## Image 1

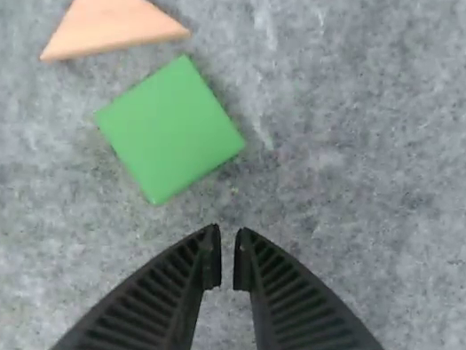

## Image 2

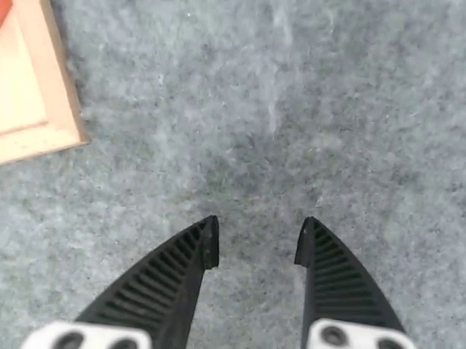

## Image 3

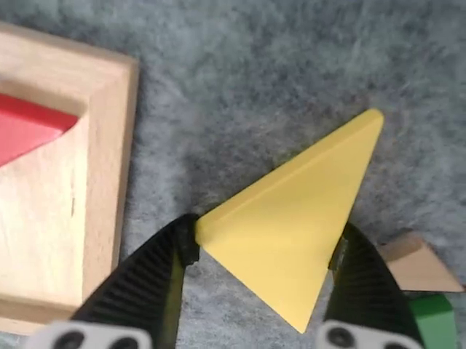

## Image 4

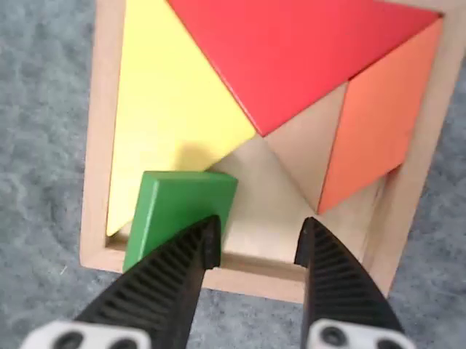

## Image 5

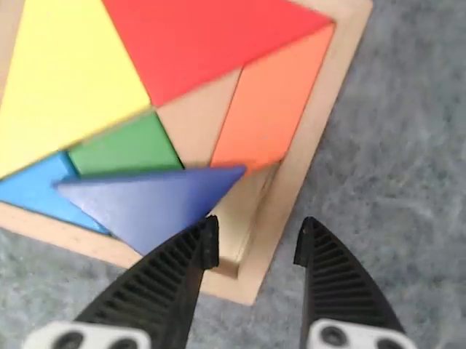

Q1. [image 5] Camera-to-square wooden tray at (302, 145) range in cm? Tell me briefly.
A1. It's roughly 12.3 centimetres from the lens.

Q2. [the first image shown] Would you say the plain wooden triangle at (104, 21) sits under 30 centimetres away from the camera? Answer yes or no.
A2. yes

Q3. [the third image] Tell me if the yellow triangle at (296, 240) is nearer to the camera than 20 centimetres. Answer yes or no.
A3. yes

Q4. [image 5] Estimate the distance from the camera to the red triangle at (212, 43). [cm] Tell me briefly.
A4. I'd say 11.5 centimetres.

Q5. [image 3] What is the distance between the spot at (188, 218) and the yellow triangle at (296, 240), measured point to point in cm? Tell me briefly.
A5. Roughly 3.7 centimetres in a straight line.

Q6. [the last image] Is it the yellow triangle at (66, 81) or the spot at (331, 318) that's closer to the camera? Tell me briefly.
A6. The spot at (331, 318) is in front.

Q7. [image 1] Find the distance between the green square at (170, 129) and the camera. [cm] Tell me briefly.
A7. Depth: 12.8 centimetres.

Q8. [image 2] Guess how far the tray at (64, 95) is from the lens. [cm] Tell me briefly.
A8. Approximately 12.3 centimetres.

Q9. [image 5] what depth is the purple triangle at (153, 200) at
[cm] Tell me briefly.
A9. 11.9 centimetres or so.

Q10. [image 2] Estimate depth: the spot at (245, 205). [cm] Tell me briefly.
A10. I'd estimate 13.6 centimetres.

